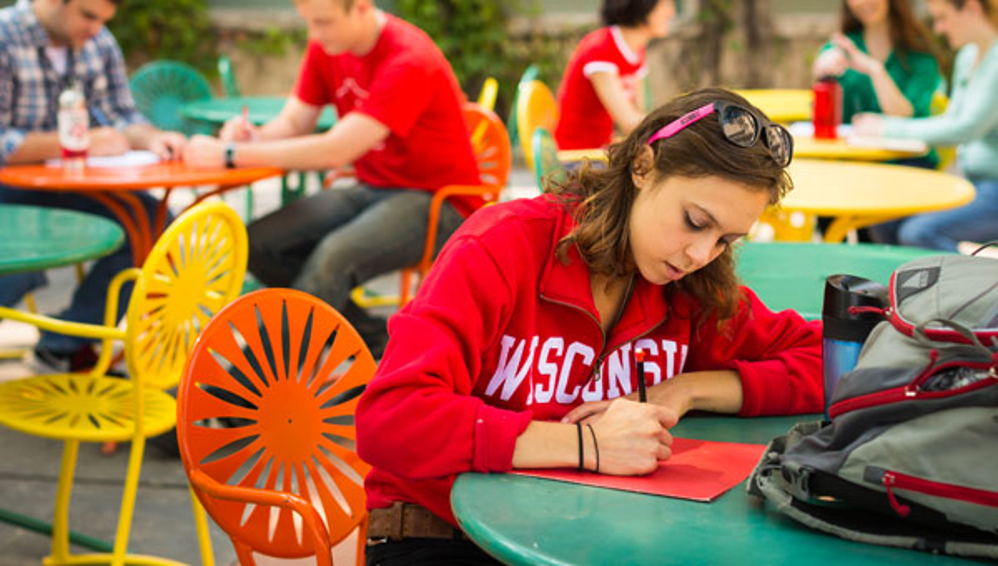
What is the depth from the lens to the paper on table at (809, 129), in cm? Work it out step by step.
Edges: (788, 129), (853, 130)
Actual size parallel to the image plane ~ 27.6 cm
Size in the image = sqrt((853 - 788)**2 + (130 - 129)**2) = 65 px
Focal length ~ 1100 px
Distance from the camera = focal length * actual size / size in the image = 1100 * 27.6 / 65 = 467.1 cm
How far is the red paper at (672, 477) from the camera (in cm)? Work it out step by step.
Edges: (515, 471), (731, 488)
Actual size parallel to the image plane ~ 27.0 cm
Size in the image = sqrt((731 - 515)**2 + (488 - 471)**2) = 217 px
Distance from the camera = focal length * actual size / size in the image = 1100 * 27.0 / 217 = 136.9 cm
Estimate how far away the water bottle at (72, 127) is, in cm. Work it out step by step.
Edges: (72, 83), (76, 172)
Actual size parallel to the image plane ~ 30.0 cm
Size in the image = sqrt((76 - 72)**2 + (172 - 83)**2) = 89 px
Distance from the camera = focal length * actual size / size in the image = 1100 * 30.0 / 89 = 370.8 cm
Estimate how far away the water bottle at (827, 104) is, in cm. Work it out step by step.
Edges: (827, 77), (827, 139)
Actual size parallel to the image plane ~ 25.3 cm
Size in the image = 139 - 77 = 62 px
Distance from the camera = focal length * actual size / size in the image = 1100 * 25.3 / 62 = 448.9 cm
